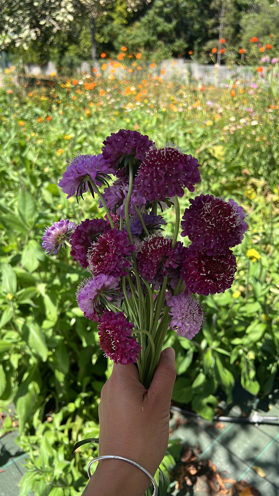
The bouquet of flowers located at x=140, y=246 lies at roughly 16.1 in from the camera.
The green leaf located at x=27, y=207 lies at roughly 36.5 in from the camera.
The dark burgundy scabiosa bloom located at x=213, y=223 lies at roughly 14.6 in from the camera.
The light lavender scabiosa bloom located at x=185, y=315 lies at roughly 16.0 in from the camera.
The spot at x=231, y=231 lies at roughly 14.8 in from the camera.
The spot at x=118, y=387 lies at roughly 18.1 in from the camera.
